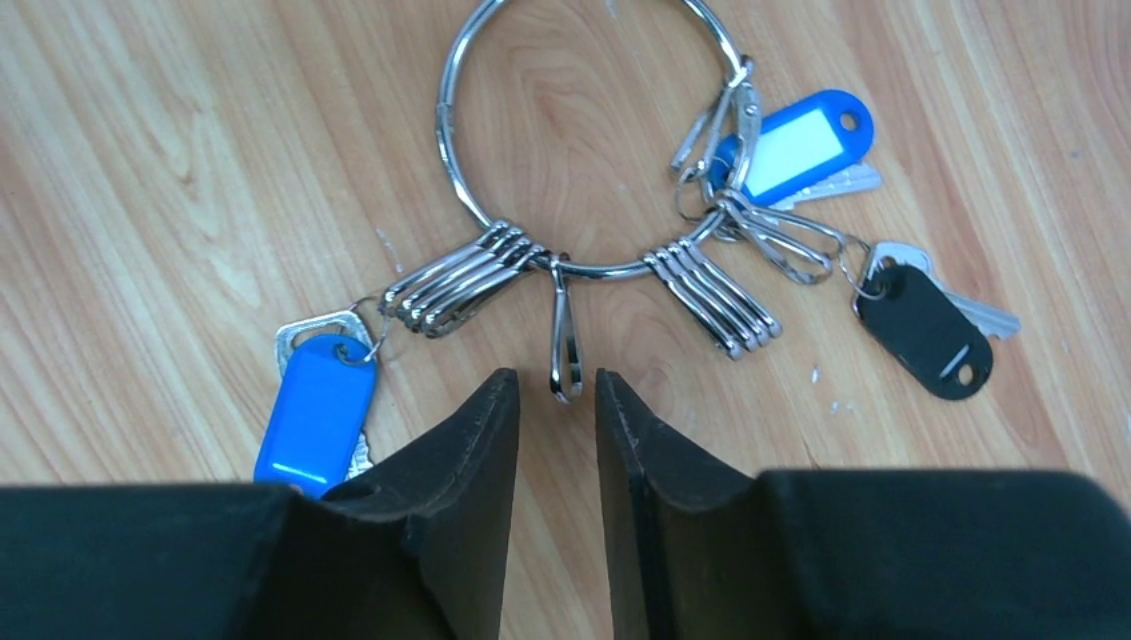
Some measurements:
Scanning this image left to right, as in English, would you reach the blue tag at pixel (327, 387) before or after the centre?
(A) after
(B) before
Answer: (B) before
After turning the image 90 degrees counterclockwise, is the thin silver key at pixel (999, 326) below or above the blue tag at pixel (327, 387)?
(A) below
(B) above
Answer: (B) above
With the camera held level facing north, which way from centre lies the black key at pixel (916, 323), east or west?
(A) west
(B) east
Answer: (B) east
